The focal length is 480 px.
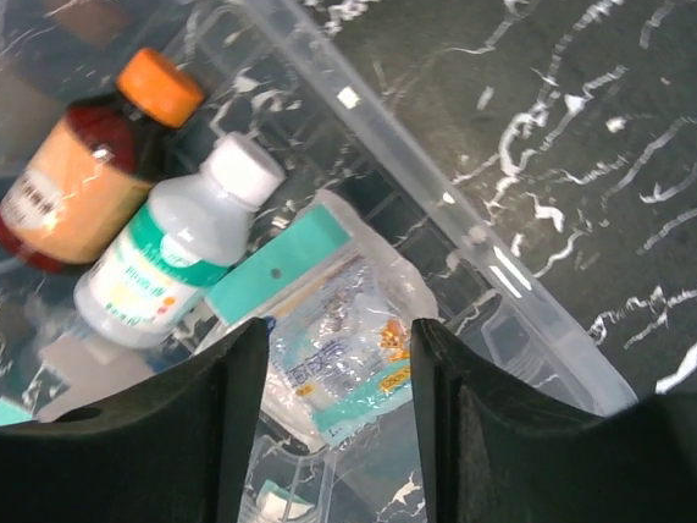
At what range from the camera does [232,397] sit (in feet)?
0.337

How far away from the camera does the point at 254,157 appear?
0.639 feet

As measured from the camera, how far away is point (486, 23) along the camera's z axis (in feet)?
0.672

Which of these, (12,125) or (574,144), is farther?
(12,125)

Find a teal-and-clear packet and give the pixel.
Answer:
(327, 280)

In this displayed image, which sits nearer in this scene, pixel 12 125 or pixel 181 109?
pixel 181 109

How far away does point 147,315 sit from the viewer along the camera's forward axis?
0.205 m

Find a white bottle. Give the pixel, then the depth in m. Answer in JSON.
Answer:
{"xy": [175, 248], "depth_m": 0.193}

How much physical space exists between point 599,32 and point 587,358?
15.1 cm

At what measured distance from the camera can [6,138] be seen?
0.775 ft

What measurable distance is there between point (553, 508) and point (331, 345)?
16.3 centimetres

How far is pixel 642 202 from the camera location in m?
0.217

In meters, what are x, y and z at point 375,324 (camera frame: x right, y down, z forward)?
(0.012, 0.028, 0.214)

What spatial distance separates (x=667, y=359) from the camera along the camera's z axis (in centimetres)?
23.4

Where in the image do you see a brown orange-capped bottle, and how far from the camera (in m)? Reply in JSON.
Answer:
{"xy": [89, 163], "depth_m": 0.189}

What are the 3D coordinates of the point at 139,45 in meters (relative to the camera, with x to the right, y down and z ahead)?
(-0.094, -0.097, 0.220)

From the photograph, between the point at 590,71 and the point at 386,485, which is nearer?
the point at 590,71

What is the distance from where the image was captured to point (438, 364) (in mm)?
99

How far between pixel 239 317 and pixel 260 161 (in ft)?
0.232

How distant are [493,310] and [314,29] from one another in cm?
15.5
